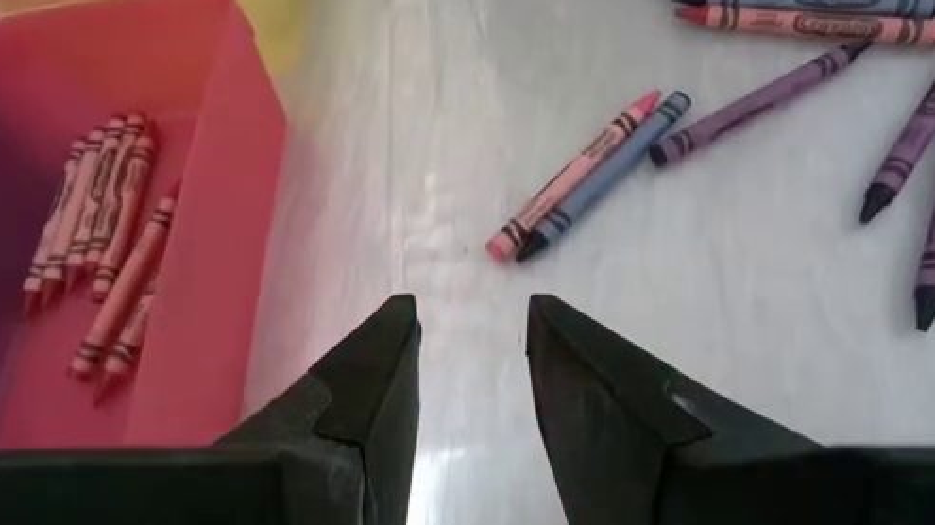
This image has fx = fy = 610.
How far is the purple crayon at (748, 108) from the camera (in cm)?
23.6
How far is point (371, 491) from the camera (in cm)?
6.3
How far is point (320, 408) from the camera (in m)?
0.066
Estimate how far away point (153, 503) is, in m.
0.036
